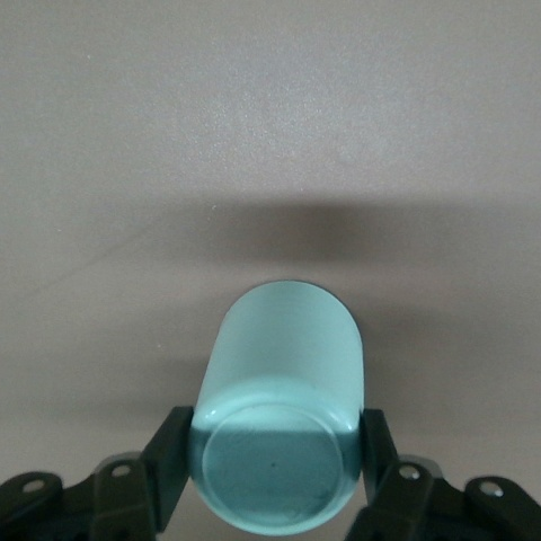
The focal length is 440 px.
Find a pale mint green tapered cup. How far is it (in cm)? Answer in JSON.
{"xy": [275, 455], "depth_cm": 13.5}
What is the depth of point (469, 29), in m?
0.179
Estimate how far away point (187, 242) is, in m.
0.200
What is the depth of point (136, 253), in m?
0.201
